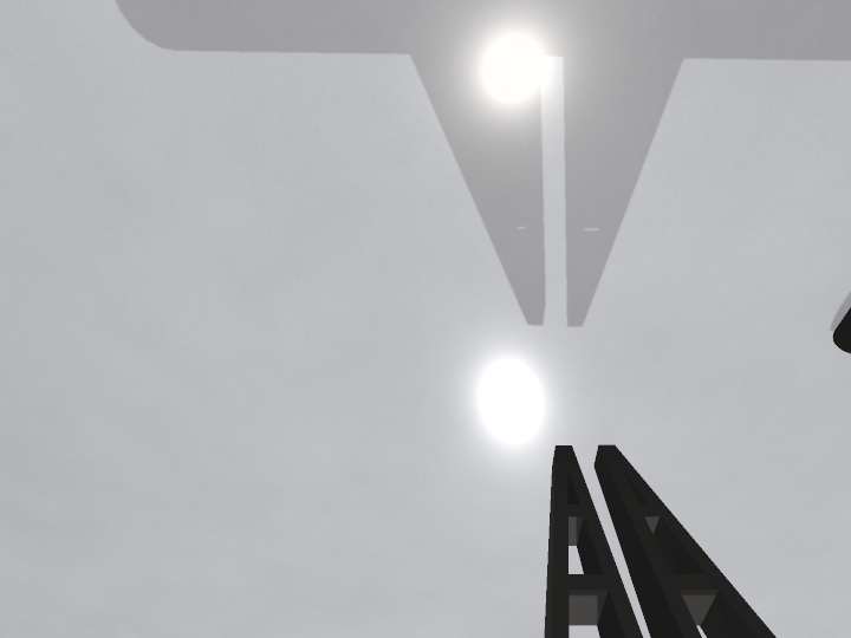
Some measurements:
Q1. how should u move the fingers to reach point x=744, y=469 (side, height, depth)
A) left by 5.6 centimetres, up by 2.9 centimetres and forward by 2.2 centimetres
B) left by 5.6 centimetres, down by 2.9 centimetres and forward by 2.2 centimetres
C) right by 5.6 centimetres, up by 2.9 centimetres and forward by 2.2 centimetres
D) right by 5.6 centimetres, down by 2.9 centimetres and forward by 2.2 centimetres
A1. D

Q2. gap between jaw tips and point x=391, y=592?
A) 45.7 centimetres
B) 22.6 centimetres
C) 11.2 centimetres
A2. C

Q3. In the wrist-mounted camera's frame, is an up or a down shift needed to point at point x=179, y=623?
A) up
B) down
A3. B

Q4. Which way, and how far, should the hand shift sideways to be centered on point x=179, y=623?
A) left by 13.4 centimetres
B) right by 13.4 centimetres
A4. A

